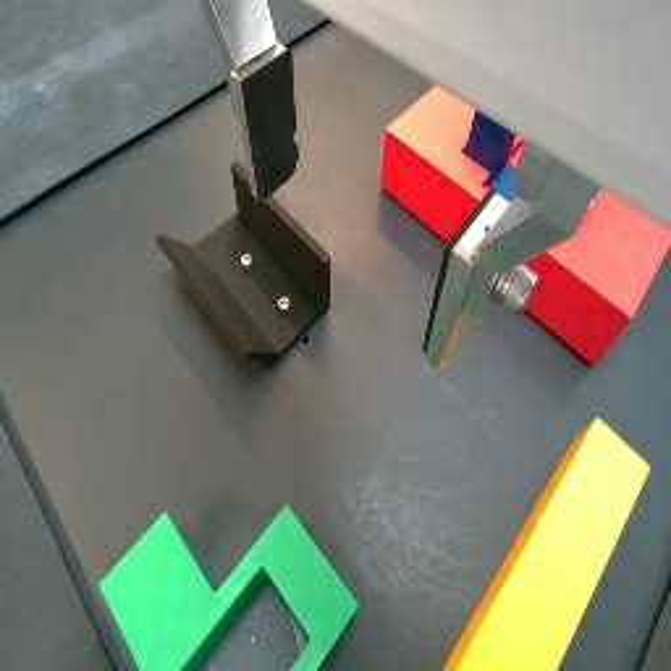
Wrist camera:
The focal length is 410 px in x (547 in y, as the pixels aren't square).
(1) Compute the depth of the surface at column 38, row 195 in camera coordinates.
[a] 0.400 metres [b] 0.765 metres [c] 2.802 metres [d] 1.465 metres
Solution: a
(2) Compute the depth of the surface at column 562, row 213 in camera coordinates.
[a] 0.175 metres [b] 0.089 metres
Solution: b
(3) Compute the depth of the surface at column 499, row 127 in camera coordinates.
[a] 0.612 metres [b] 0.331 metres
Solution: b
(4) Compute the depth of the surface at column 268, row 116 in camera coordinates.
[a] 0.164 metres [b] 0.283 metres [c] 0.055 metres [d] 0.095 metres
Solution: a
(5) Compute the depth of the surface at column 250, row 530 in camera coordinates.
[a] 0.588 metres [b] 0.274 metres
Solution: b
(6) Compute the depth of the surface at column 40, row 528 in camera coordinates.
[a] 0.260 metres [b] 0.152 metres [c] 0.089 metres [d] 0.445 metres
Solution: a
